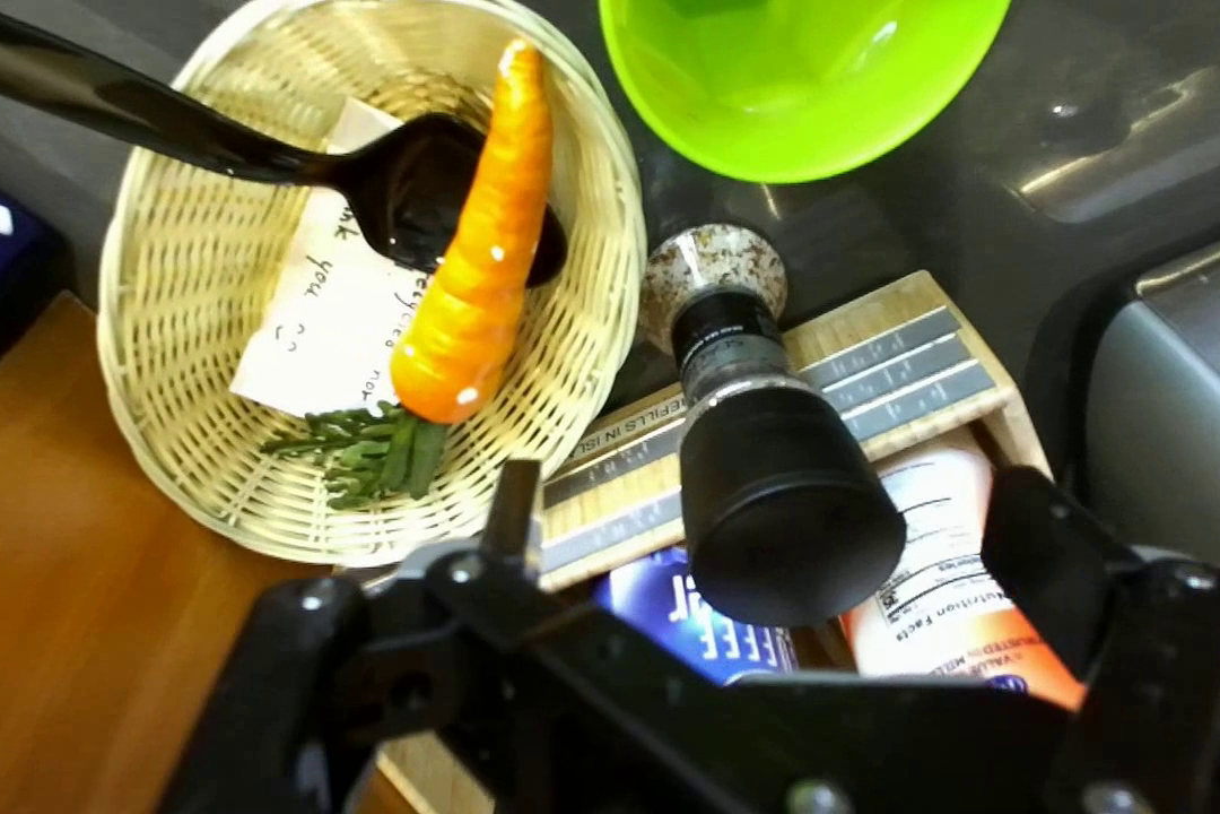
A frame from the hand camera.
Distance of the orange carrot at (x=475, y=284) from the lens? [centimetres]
26.5 centimetres
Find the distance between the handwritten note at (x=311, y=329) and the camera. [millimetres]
323 millimetres
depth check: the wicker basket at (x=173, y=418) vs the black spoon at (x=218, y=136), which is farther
the wicker basket
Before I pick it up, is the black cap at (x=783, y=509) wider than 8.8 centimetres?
nope
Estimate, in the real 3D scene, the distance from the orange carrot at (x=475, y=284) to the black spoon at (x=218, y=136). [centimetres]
8.3 centimetres
